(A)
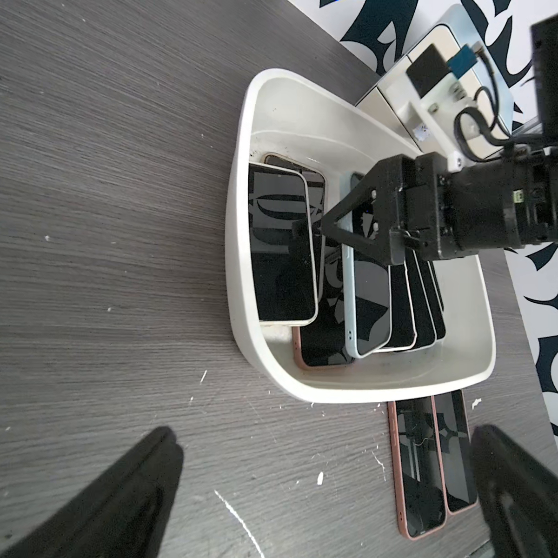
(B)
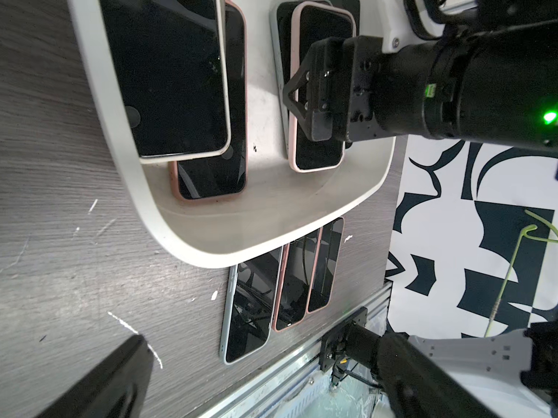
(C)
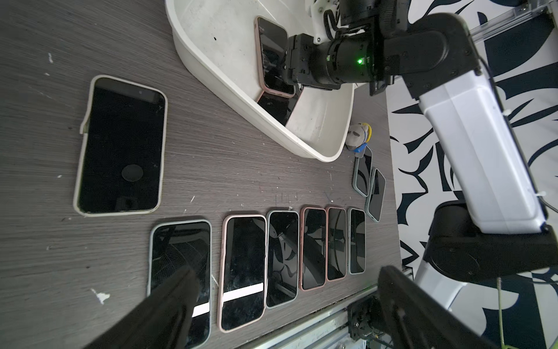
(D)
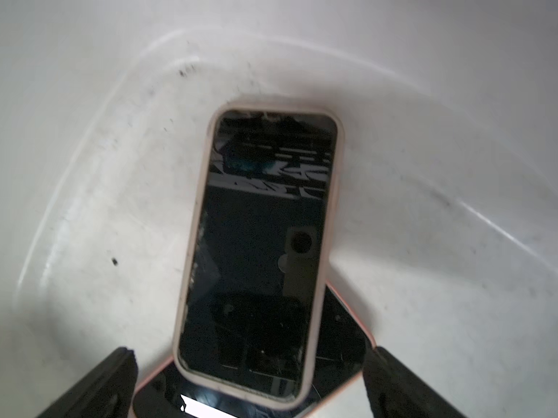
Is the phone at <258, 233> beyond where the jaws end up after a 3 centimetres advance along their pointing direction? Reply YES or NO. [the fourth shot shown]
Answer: YES
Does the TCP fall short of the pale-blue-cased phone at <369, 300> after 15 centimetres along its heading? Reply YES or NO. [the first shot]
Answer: YES
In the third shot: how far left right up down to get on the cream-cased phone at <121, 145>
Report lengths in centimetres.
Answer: left: 19.6, up: 0.5
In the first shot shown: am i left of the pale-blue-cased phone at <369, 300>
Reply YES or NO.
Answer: YES
